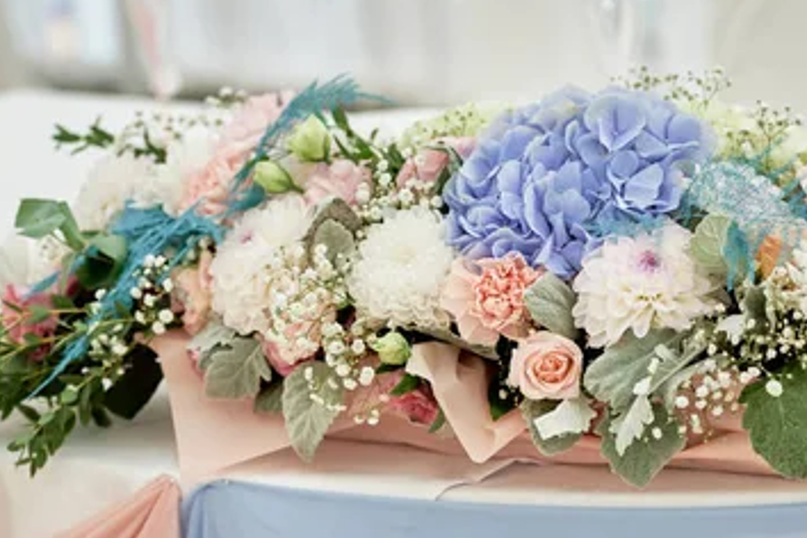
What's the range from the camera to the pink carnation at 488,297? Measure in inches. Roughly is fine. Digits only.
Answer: 62
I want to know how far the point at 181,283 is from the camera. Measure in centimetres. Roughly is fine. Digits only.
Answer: 173
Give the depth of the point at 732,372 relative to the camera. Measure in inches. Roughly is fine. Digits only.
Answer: 61
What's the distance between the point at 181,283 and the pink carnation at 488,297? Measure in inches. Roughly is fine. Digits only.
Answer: 10
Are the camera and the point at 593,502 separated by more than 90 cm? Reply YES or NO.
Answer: YES
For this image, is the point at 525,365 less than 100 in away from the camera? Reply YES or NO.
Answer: YES
